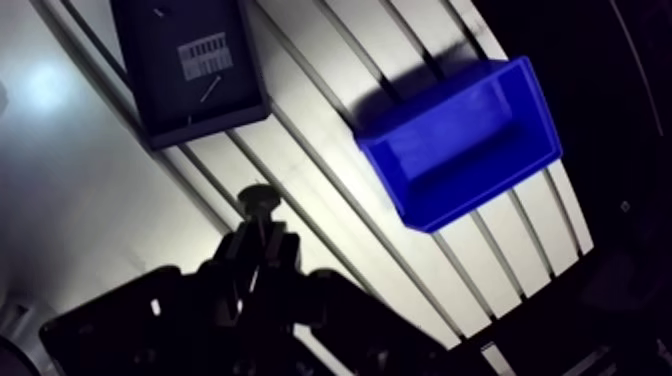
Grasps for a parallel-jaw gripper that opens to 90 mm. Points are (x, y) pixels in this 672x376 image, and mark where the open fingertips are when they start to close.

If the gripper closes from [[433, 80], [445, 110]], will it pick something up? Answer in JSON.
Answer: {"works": true}

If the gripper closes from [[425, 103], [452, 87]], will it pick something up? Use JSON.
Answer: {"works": false, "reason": "too_narrow"}

